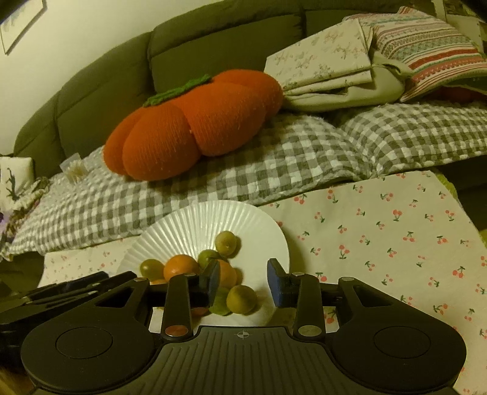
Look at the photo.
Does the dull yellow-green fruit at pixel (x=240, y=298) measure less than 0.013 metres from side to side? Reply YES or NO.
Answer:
NO
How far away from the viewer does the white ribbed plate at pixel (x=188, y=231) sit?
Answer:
It's roughly 0.295 metres from the lens.
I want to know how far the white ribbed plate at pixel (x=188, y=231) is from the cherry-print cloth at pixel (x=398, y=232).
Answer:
My estimate is 0.264 metres.
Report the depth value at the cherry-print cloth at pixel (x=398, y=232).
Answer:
Close to 0.220 metres.
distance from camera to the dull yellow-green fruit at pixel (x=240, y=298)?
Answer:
0.182 metres or so.
